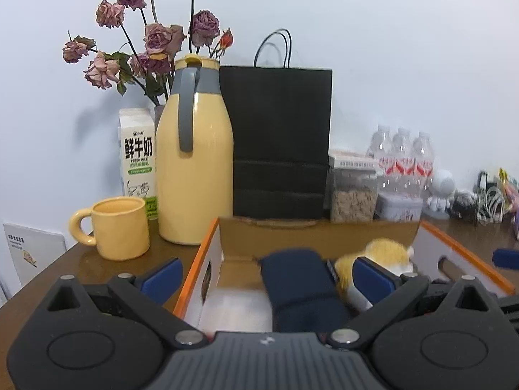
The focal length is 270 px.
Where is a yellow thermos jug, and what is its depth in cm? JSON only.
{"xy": [194, 168], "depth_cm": 40.0}
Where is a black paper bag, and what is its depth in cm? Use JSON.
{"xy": [280, 140], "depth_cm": 53.7}
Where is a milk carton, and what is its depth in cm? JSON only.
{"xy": [138, 157], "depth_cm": 48.3}
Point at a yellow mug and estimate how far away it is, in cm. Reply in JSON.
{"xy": [117, 228], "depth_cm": 34.4}
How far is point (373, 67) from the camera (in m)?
0.593
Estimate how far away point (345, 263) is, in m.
0.287
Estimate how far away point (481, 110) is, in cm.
60.7
